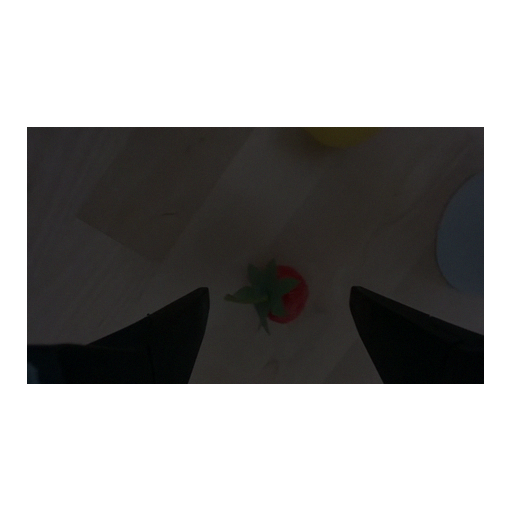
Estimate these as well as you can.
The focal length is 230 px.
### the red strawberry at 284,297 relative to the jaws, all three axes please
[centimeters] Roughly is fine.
Looks like 0 centimetres to the right, 1 centimetre down and 1 centimetre forward.

